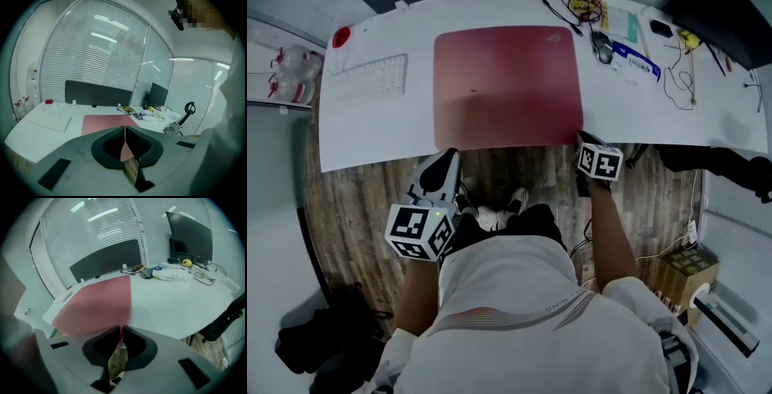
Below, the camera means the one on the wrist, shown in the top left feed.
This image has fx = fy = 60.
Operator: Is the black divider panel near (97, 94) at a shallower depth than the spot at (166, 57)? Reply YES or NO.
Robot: YES
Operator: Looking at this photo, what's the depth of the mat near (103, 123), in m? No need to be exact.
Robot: 0.41 m
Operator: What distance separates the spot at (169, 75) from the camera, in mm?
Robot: 1274 mm
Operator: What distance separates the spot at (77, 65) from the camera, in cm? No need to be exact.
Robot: 44 cm
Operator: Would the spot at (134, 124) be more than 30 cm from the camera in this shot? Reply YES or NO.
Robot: YES
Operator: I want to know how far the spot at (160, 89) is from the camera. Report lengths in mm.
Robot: 927 mm
